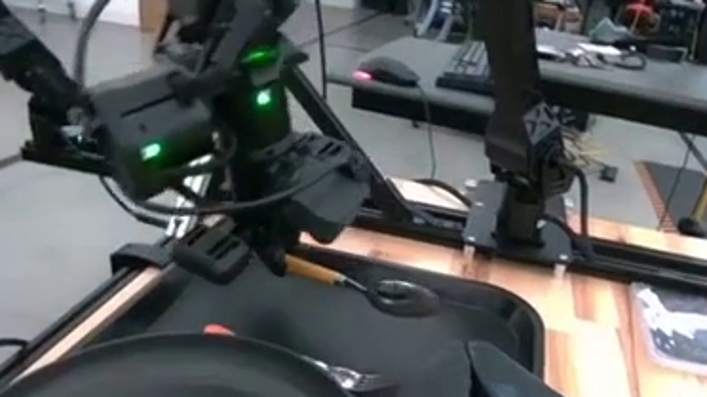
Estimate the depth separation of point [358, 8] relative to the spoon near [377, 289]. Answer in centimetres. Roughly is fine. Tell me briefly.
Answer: 529 centimetres more distance.
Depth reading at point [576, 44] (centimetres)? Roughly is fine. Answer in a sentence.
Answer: The depth is 128 centimetres.
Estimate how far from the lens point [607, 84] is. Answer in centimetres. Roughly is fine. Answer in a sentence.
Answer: It's roughly 103 centimetres from the lens.
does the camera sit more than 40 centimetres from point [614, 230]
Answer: Yes
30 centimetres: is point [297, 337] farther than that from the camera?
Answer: Yes
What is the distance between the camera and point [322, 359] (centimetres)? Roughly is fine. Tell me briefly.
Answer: Looks like 51 centimetres.
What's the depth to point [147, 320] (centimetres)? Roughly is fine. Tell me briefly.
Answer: Looks like 54 centimetres.
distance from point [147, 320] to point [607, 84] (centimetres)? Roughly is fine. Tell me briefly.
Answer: Roughly 83 centimetres in a straight line.
